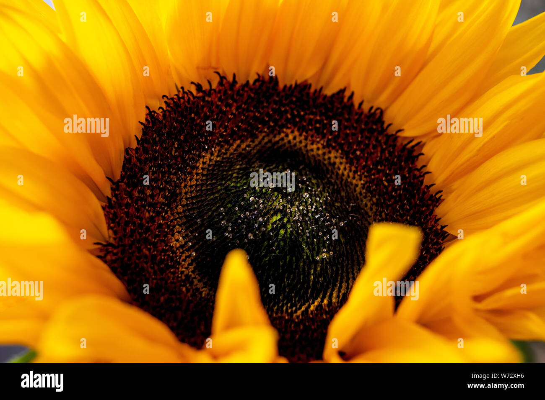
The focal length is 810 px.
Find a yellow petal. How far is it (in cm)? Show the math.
Pixel: (109, 334)
Endpoints: (44, 328), (207, 357)
Apparent size = √((207 − 44)² + (357 − 328)²) = 166 px
Actual size ≈ 3.3 cm
Distance = focal length × actual size / apparent size = 810 × 3.3 / 166 = 16.1 cm
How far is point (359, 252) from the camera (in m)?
0.228
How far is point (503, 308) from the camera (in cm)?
18.9
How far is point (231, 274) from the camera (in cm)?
16.1
